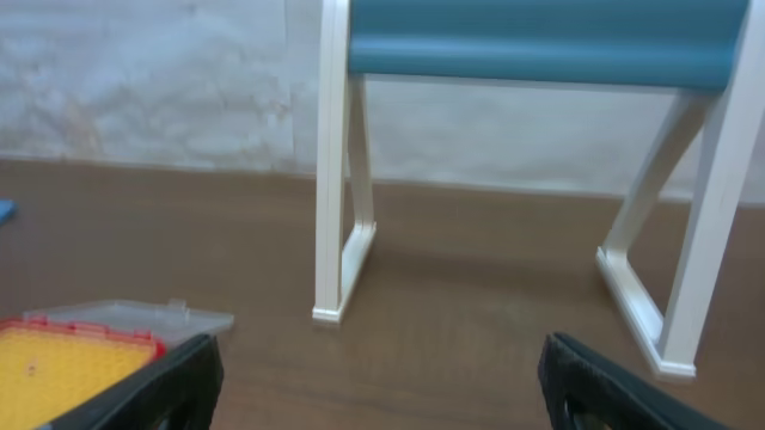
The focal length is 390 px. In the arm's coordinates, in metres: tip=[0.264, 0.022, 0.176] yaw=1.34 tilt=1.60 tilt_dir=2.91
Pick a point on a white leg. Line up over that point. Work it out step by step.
White leg: pixel (338, 262)
Spot straight below the gripper: below the image
Offset right in the image ≈ -0.039 m
Offset up in the image ≈ 0.213 m
Image right, in the arm's axes = (cos(yaw), sin(yaw)) = (cos(1.34), sin(1.34)) = (0.229, 0.973)
Image up, in the arm's axes = (-sin(yaw), cos(yaw)) = (-0.973, 0.229)
Move = offset right * image right + offset up * image up = -0.039 * (0.229, 0.973) + 0.213 * (-0.973, 0.229) = (-0.216, 0.011) m
Target = tip + move = (0.264, 0.022) + (-0.216, 0.011) = (0.048, 0.033) m
Distance to move = sqrt((-0.216)^2 + 0.011^2) = 0.216 m
Lined up before moving (within 0.02 m)? 0.216 >= 0.02, so no
